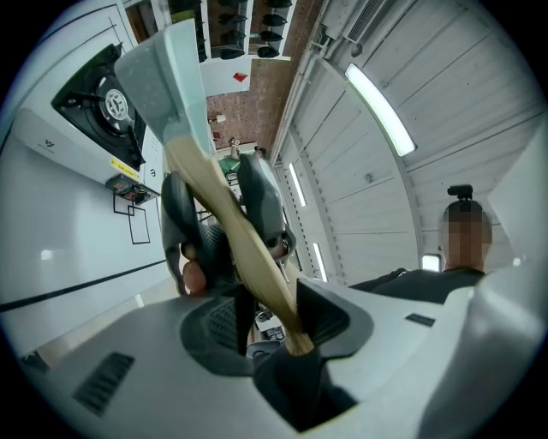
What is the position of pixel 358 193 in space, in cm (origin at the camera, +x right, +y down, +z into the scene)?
(137.1, -42.5, 188.3)

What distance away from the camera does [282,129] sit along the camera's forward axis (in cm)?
284.5

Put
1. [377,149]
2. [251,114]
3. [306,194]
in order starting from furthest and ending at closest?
1. [306,194]
2. [251,114]
3. [377,149]

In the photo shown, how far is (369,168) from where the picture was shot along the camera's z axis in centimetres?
153.6

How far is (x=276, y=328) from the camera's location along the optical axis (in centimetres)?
389.5

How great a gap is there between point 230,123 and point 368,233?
11.872 feet

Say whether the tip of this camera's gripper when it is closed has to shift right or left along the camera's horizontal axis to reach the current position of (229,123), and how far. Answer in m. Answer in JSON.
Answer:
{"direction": "left", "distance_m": 1.042}

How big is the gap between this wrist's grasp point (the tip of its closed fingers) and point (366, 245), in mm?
2470

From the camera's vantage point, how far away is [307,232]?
148.75 inches

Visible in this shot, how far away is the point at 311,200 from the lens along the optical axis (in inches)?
128.00

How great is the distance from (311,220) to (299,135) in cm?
231.4

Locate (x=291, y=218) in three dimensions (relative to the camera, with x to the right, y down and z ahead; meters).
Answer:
(0.512, -0.031, 3.891)

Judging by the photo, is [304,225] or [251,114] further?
[304,225]

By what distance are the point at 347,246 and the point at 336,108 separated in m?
2.593

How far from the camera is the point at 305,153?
294.5 centimetres

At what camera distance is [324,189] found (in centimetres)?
273.3

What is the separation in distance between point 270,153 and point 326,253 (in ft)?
11.703

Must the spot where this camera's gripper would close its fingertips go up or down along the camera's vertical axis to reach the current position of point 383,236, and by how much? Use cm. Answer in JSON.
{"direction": "down", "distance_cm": 20.1}

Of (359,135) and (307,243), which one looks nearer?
(359,135)

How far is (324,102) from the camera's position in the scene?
1.779 meters

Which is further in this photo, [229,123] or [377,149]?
[229,123]

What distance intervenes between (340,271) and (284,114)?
12.833 feet

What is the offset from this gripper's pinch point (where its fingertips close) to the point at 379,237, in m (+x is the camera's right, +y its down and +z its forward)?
(1.612, 0.235, 1.553)

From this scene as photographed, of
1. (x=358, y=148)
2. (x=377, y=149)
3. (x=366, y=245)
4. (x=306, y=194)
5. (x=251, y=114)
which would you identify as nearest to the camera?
(x=377, y=149)

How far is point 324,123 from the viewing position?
2031 mm

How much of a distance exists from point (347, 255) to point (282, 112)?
11.890 ft

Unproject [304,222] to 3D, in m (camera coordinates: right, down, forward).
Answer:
(0.892, 0.098, 3.813)
